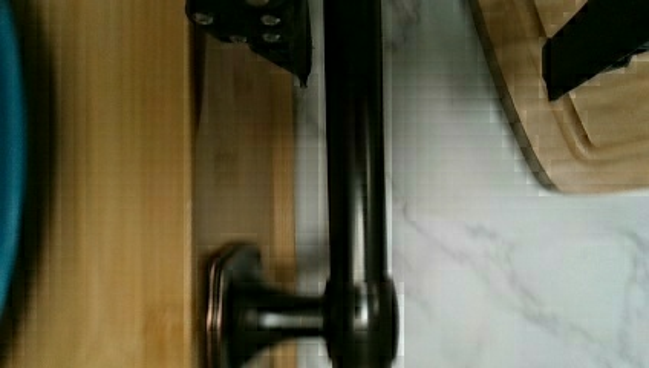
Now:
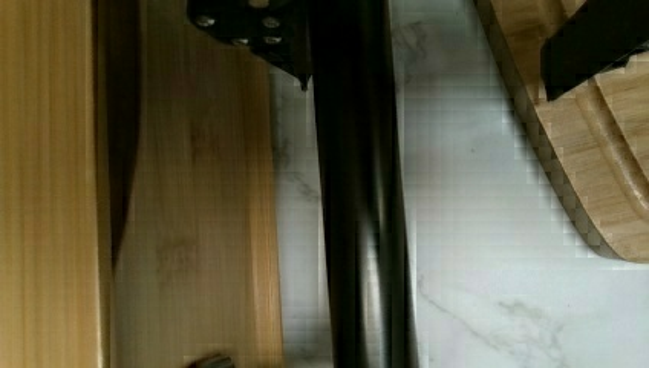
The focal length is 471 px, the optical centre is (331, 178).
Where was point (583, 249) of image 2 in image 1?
[535, 187]
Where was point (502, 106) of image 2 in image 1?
[480, 68]
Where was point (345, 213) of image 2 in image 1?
[344, 138]
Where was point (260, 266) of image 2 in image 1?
[279, 187]
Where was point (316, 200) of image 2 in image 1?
[322, 138]
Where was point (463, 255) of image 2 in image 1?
[439, 187]
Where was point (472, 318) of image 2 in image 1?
[443, 237]
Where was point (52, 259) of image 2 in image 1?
[161, 149]
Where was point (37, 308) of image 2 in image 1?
[151, 179]
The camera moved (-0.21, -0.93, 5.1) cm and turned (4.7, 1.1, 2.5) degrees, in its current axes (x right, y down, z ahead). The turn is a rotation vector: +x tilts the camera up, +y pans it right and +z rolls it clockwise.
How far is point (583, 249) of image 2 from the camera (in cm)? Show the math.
In image 1: (535, 187)
Lens distortion: small
Without the rotation = (535, 187) rotated by (-4.7, -1.1, -2.5) degrees = (526, 217)
Parallax in x = 526 - 583 = -57 px
Pixels from centre = 526 - 331 = 195 px
Depth = (focal length * move right - pixels from centre * move ahead) / parallax = (471 * (-0.21) - 195 * 5.1) / (-57) = (-98.91 - 994.5) / (-57) = -1093.41 / (-57) = 19.2 cm
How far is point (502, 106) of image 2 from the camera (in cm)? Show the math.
In image 1: (480, 68)
Lens distortion: small
Without the rotation = (480, 68) rotated by (-4.7, -1.1, -2.5) degrees = (464, 103)
Parallax in x = 464 - 502 = -38 px
Pixels from centre = 464 - 331 = 133 px
Depth = (focal length * move right - pixels from centre * move ahead) / parallax = (471 * (-0.21) - 133 * 5.1) / (-38) = (-98.91 - 678.3) / (-38) = -777.21 / (-38) = 20.5 cm
